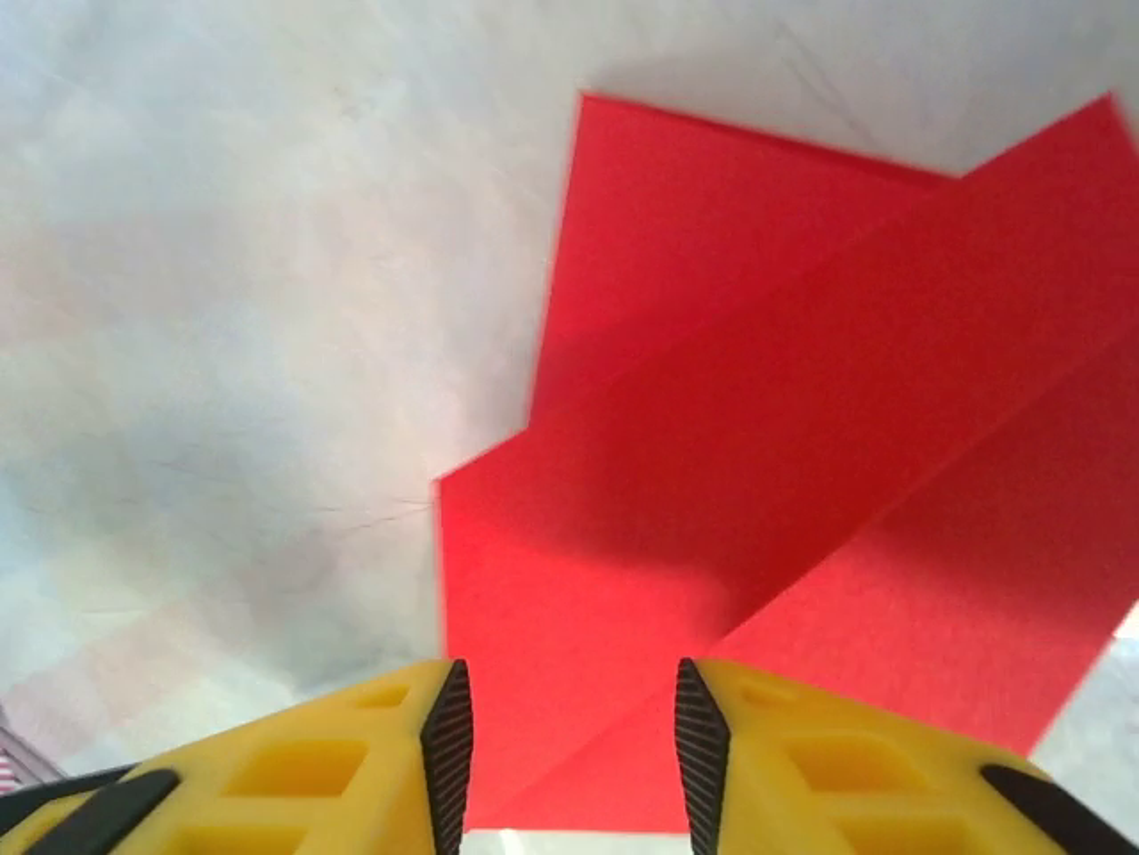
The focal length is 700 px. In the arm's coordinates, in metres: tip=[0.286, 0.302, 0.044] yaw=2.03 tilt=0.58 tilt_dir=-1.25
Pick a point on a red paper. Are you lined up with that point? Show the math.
Red paper: at (623, 535)
Spot straight below the gripper: (657, 598)
Error right in the picture ≈ -0.005 m
Error up in the picture ≈ 0.010 m
Picture right, in the arm's axes = (cos(yaw), sin(yaw)) = (cos(2.03), sin(2.03)) = (-0.443, 0.896)
Picture up, in the arm's axes = (-sin(yaw), cos(yaw)) = (-0.896, -0.443)
Move = error right × picture right + error up × picture up = -0.005 × (-0.443, 0.896) + 0.010 × (-0.896, -0.443) = (-0.007, -0.009) m
New position = tip + move = (0.286, 0.302) + (-0.007, -0.009) = (0.279, 0.293) m
Distance to move = √((-0.007)² + (-0.009)²) = 0.011 m
Lined up (within 0.02 m)? 0.011 < 0.02, so yes
